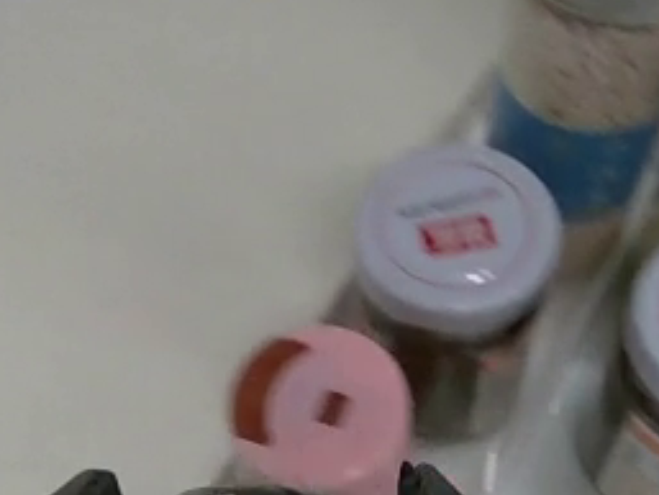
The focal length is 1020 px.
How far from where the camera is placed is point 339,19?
0.485 meters

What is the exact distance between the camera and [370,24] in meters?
0.482

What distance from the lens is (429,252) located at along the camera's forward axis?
29.5 centimetres

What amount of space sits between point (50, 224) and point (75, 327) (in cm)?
5.3

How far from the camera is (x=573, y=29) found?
29.2cm

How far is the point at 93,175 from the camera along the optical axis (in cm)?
44.0

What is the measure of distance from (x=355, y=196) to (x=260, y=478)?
195 mm

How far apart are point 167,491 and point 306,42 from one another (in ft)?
0.728

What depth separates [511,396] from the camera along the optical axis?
1.134ft

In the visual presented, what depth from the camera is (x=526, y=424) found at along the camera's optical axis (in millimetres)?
364

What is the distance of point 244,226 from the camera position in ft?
1.385

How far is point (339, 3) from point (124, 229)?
15.4cm

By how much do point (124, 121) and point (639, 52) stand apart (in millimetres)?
241

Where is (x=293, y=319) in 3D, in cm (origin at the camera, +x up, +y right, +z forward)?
(-2.9, -1.4, 39.7)

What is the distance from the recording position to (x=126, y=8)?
1.622 ft

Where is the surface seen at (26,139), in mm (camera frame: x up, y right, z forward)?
(47, -134, 452)

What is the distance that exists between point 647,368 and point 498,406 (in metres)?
0.077

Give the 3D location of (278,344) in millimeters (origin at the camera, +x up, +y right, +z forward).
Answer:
(-26, -14, 266)
